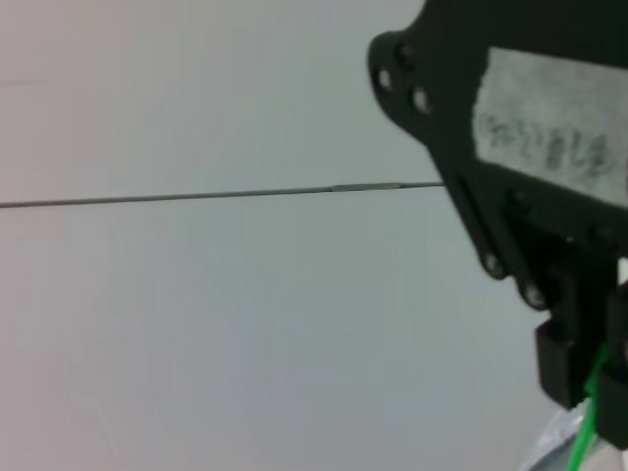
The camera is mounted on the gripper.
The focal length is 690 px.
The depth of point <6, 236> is 0.439 meters.
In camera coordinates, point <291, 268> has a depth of 0.441 meters.
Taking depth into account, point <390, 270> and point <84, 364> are 0.199 meters apart.
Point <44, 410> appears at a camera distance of 0.415 meters.
